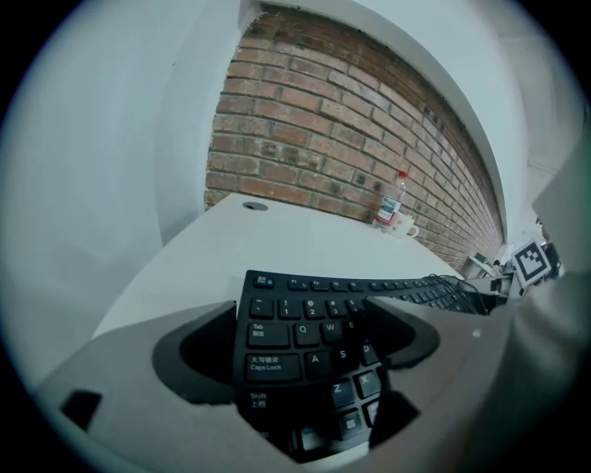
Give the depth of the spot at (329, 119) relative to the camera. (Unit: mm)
341
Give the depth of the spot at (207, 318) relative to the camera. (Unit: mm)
62
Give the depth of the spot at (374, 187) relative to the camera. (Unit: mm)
459
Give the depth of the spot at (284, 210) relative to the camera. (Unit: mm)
380
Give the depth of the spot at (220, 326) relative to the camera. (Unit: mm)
68
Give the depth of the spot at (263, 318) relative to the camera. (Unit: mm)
90
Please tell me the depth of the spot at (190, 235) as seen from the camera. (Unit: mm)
178
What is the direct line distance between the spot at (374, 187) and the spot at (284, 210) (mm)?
339
